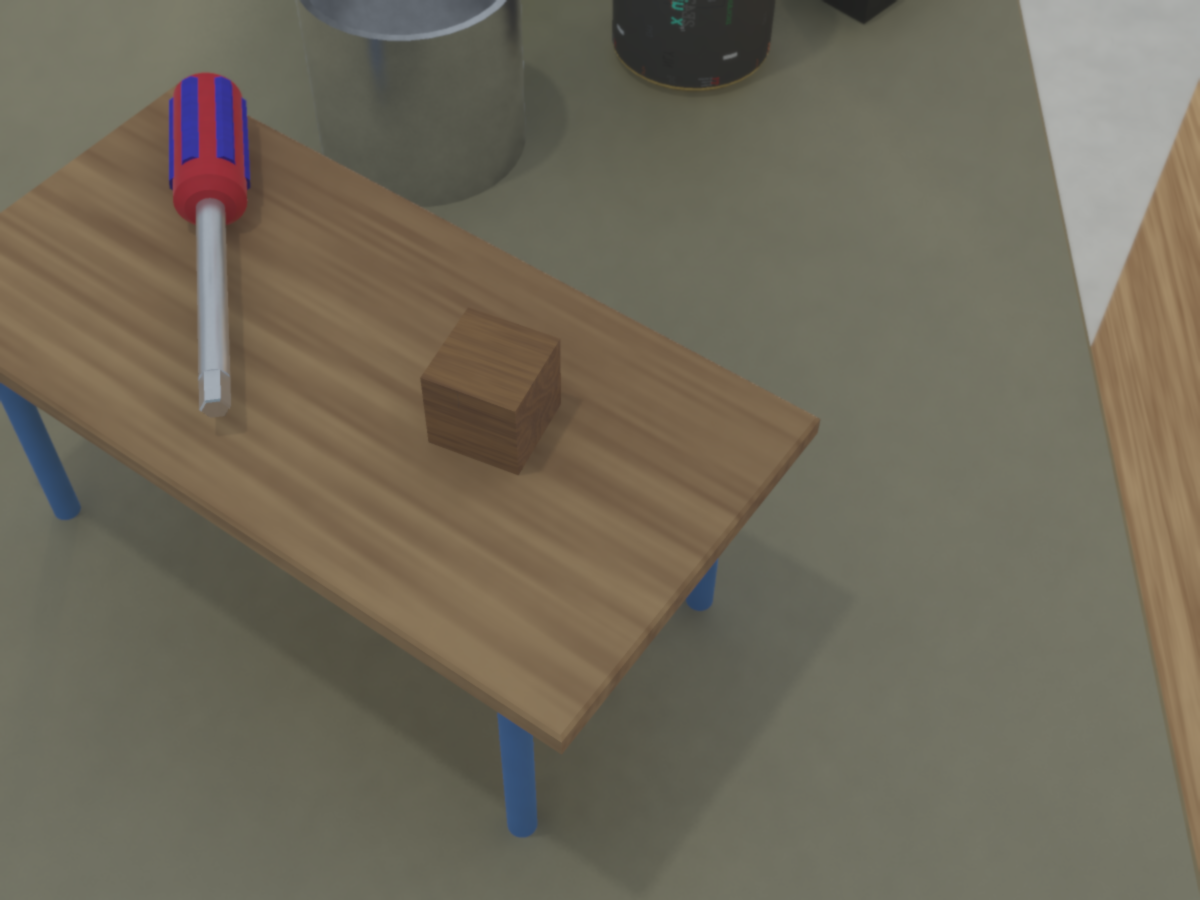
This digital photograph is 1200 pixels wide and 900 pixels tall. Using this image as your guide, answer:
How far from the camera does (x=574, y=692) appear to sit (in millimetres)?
345

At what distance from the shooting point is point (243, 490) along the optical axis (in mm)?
379

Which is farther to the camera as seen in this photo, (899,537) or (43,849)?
(899,537)

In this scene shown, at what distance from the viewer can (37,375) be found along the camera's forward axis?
1.314 feet

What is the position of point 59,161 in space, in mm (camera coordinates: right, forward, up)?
(-210, 592, 112)

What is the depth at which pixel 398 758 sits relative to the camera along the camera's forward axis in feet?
1.443

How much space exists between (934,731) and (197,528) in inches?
9.36

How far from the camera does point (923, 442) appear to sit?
512 mm

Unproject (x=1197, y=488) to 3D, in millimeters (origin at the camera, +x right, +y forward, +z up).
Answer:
(522, 1331, -34)

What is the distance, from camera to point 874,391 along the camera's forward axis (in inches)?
20.70

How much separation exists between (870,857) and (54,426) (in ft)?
0.982

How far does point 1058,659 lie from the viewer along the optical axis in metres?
0.462

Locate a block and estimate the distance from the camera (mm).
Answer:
[492, 390], 366 mm

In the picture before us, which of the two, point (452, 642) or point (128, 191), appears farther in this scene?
point (128, 191)

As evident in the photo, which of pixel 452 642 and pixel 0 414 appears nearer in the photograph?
pixel 452 642

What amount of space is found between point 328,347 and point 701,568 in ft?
0.390

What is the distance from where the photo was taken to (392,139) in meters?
0.552

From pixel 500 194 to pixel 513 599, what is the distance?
0.260m
